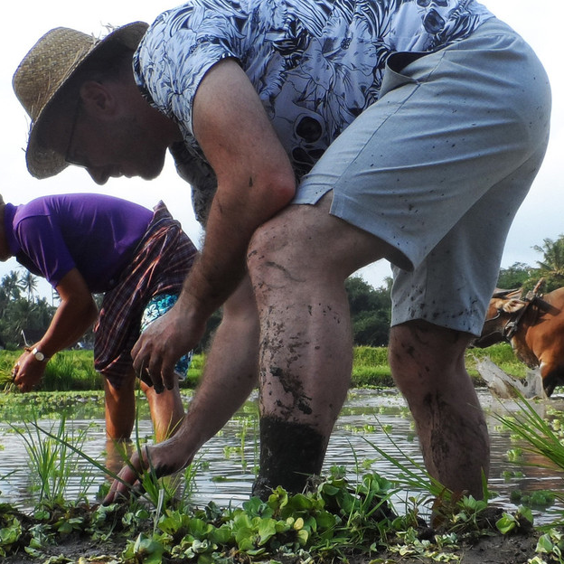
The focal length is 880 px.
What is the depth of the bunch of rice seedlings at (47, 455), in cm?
237.1
